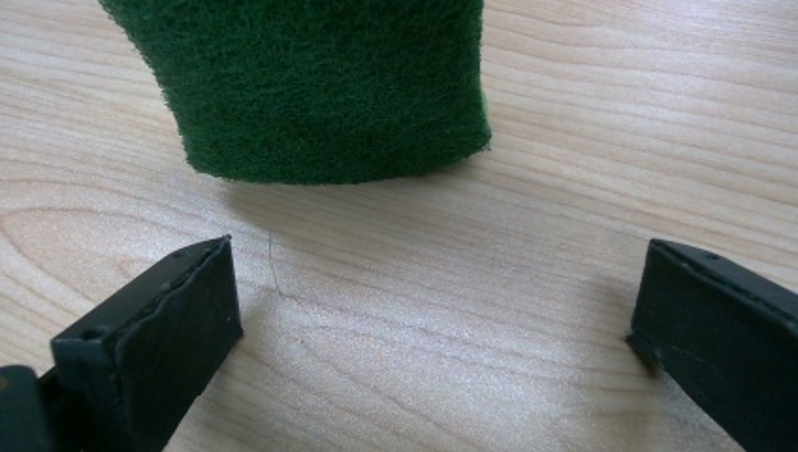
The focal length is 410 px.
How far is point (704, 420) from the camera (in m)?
0.087
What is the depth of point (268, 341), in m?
0.095
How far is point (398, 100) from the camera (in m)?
0.083
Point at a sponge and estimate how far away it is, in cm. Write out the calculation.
Pixel: (322, 93)
Endpoints: (164, 92), (480, 92)
Size in pixels = 480 - 164 = 316 px
Actual size ≈ 6.4 cm
Distance from the camera = focal length * actual size / size in pixels = 410 * 6.4 / 316 = 8.3 cm
